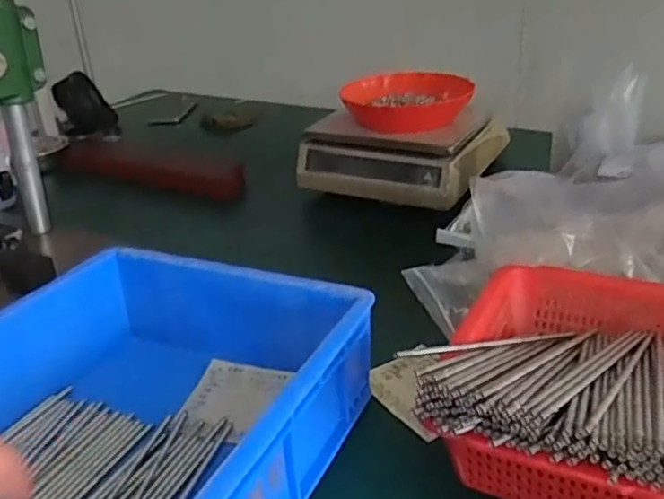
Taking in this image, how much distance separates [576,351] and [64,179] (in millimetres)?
969

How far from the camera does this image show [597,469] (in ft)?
1.277

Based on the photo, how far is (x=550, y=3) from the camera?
1.583m

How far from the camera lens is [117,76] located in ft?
7.833

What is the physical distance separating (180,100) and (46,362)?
100.5 cm

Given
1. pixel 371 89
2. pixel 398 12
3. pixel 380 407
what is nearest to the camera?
pixel 380 407

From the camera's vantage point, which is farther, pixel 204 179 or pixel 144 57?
pixel 144 57

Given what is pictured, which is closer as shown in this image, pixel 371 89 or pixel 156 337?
pixel 156 337

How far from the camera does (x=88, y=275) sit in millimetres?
641

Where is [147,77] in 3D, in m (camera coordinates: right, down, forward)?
(-0.688, -0.641, 2.394)

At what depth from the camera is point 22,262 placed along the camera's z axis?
29.65 inches

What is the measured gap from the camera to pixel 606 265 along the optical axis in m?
0.625

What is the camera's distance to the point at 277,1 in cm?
214.9

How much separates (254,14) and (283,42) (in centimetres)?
13.9

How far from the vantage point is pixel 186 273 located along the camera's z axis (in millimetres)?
640

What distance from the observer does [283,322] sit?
23.84 inches

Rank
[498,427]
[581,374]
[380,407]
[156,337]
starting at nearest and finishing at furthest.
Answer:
1. [498,427]
2. [581,374]
3. [380,407]
4. [156,337]

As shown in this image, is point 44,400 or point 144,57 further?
point 144,57

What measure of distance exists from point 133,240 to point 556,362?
0.852 meters

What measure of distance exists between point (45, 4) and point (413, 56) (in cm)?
131.6

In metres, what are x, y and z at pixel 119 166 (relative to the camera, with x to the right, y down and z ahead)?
(-0.377, -0.147, 1.139)

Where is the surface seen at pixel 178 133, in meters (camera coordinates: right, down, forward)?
(-0.326, -0.246, 1.360)

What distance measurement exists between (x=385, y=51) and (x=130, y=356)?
5.128ft
